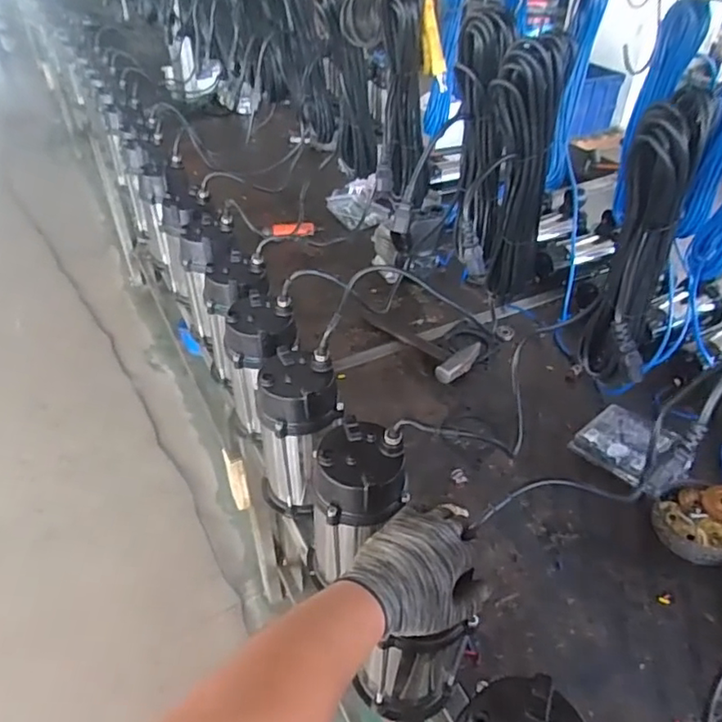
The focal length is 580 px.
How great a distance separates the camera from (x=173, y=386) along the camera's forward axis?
230.1 cm

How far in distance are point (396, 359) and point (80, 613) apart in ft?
3.987

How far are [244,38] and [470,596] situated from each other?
1373mm

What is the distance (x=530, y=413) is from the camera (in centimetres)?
114.5

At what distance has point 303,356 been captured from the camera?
34.13 inches

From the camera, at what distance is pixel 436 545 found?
558 millimetres

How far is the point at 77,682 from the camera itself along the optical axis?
5.229 feet

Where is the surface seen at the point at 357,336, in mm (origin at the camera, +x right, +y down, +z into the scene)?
(-8, -56, 1307)

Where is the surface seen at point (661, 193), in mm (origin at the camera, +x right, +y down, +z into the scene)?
(292, -163, 562)

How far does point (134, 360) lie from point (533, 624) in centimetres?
204.7

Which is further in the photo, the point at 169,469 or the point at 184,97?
the point at 184,97

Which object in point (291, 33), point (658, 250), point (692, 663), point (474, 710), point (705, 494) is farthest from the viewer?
point (291, 33)

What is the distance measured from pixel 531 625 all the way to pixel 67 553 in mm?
1436

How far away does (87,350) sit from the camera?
98.50 inches

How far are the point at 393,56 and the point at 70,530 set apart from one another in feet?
5.285

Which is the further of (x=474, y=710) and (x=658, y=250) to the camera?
(x=658, y=250)

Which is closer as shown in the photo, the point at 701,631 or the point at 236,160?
the point at 701,631

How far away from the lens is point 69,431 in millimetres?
2067

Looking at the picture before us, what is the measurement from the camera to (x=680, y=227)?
3.282ft

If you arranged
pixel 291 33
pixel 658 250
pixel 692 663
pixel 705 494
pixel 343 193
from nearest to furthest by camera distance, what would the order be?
pixel 658 250 < pixel 692 663 < pixel 705 494 < pixel 291 33 < pixel 343 193

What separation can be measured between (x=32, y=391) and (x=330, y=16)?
6.387 feet

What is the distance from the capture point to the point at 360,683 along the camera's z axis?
739 millimetres

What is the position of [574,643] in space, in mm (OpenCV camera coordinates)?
(299, 395, 811)
